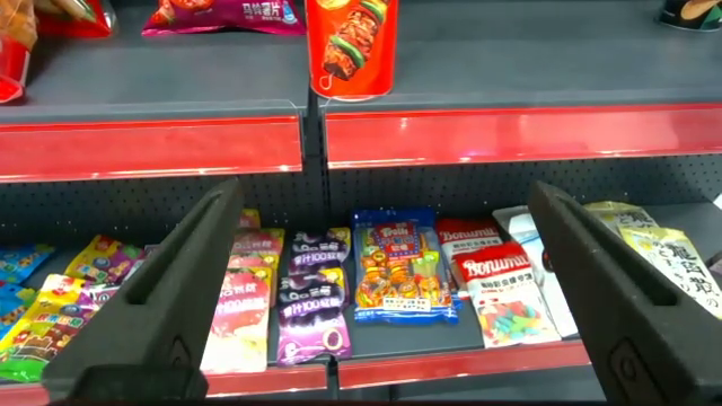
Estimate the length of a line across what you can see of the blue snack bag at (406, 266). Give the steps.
Real size ~ 15.2 cm
Endpoints: (356, 268), (444, 266)
Size in pixels = sqrt((444 - 356)**2 + (268 - 266)**2) = 88 px
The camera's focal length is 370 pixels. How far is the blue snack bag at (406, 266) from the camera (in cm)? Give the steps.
Distance from the camera = focal length * real size / size in pixels = 370 * 15.2 / 88 = 63.9 cm
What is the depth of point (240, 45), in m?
0.360
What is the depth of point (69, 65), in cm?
32.4
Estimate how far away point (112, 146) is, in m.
0.257
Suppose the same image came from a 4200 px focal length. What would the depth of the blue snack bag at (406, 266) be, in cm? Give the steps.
Distance from the camera = focal length * real size / size in pixels = 4200 * 15.2 / 88 = 725.5 cm
